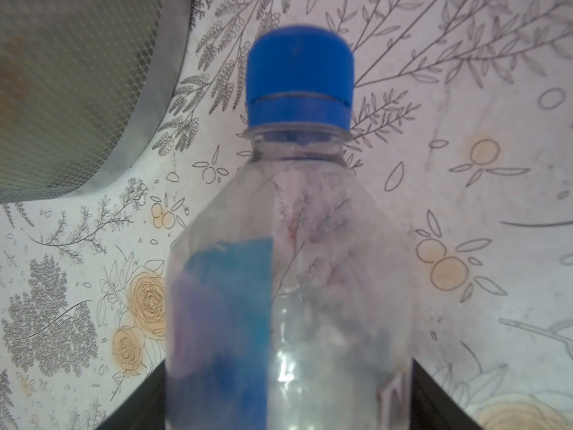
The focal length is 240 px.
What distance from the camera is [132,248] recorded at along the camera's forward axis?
0.152 m

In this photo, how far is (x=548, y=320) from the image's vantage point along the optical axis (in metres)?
0.082

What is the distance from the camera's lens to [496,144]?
83mm

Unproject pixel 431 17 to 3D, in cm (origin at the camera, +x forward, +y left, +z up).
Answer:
(8.6, -5.2, 6.7)

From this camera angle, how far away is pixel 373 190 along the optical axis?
98mm

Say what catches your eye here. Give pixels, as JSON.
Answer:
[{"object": "blue-capped bottle", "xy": [290, 280]}]

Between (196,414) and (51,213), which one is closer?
(196,414)

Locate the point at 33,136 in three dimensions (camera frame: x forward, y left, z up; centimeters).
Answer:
(9.8, 10.3, 3.0)

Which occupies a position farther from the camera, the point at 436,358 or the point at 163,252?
the point at 163,252

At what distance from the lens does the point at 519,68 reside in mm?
78

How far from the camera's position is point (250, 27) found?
0.111 m

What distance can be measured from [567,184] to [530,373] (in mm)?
62

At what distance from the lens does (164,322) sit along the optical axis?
0.147 meters

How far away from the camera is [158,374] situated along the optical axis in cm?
7.3

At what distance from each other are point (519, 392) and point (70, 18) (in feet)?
0.657

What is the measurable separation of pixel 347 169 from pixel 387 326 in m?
0.057

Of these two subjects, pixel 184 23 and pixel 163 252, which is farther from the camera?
pixel 163 252

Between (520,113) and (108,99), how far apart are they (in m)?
0.161
